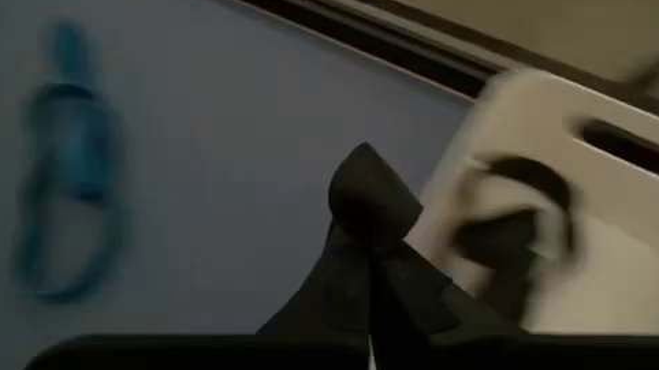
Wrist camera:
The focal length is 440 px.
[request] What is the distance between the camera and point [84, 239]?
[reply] approx. 260 millimeters
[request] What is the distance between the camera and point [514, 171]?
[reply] approx. 262 millimeters
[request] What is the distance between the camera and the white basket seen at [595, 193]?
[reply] approx. 246 millimeters
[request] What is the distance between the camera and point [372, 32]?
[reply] approx. 320 millimeters
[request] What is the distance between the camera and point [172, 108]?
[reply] approx. 308 millimeters
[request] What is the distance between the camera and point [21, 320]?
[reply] approx. 237 millimeters
